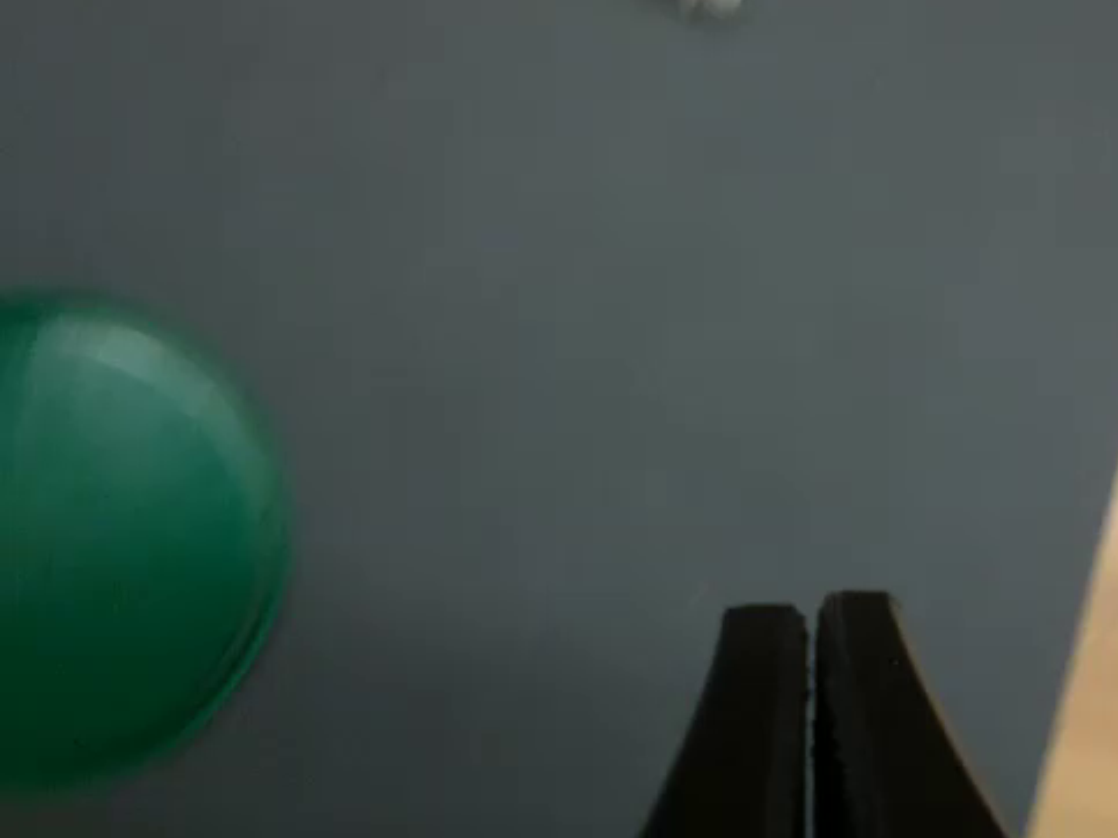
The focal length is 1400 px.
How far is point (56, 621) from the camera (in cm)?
26.0
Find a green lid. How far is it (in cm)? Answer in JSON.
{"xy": [142, 484], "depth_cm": 26.3}
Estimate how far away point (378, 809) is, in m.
0.274
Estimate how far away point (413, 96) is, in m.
0.277
